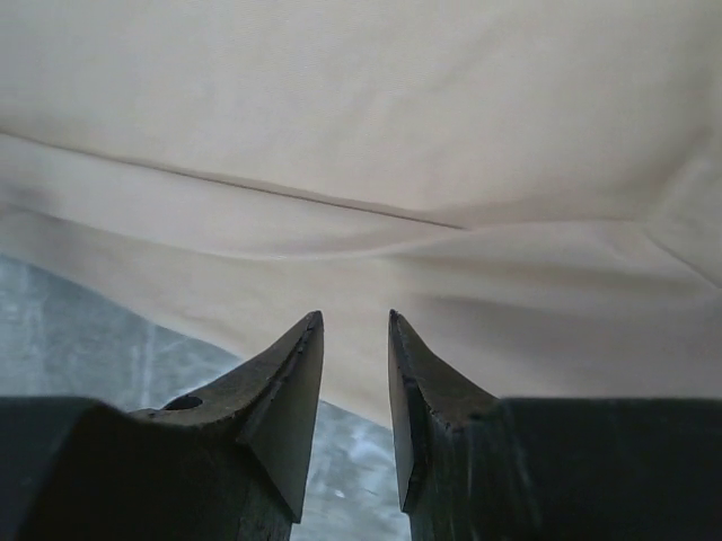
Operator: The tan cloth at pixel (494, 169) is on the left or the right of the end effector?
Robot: It's right for the tan cloth at pixel (494, 169).
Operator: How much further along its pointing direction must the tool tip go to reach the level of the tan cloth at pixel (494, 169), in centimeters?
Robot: About 4.3cm along the axis.
